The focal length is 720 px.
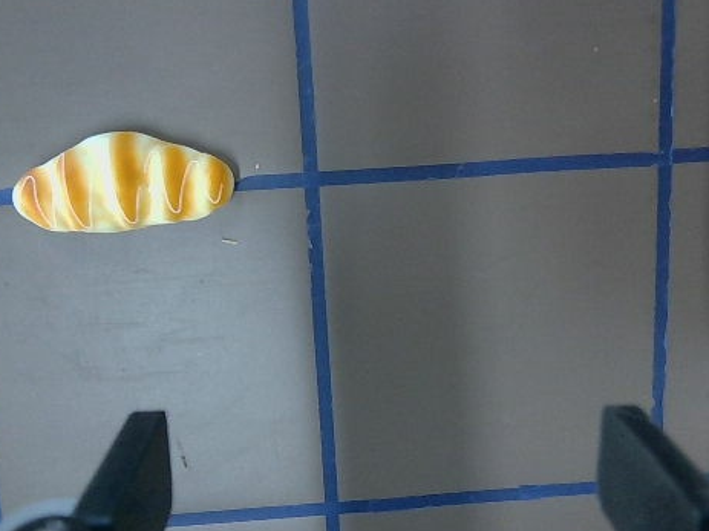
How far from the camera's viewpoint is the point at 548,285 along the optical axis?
1.648 ft

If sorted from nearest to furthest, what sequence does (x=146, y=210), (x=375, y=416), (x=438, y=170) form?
(x=146, y=210) < (x=438, y=170) < (x=375, y=416)

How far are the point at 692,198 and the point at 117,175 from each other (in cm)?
38.3

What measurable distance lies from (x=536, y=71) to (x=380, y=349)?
215 mm

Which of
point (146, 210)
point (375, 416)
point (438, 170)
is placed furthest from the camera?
point (375, 416)

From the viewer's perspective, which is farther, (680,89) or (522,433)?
(522,433)

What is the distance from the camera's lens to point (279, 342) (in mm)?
497

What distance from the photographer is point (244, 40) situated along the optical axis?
453mm

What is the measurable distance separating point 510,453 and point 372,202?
0.210 m

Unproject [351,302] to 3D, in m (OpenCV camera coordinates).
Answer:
(-0.002, 0.025, 0.495)

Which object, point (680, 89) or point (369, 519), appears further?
point (369, 519)

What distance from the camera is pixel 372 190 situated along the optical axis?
1.574 ft

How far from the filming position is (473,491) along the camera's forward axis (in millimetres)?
531

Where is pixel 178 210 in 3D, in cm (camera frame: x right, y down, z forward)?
(-11.1, -3.5, 44.9)

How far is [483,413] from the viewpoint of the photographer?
20.44 inches

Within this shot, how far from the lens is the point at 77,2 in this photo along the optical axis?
1.446 feet

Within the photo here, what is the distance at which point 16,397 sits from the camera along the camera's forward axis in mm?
491

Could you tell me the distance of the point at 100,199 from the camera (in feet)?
1.437

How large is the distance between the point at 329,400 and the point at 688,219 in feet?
0.912

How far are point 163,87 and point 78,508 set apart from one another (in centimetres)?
38.6

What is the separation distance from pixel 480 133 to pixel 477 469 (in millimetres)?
241

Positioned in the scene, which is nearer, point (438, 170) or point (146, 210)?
point (146, 210)

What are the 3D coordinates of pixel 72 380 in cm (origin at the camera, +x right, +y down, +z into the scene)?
(-19.5, 8.0, 49.2)
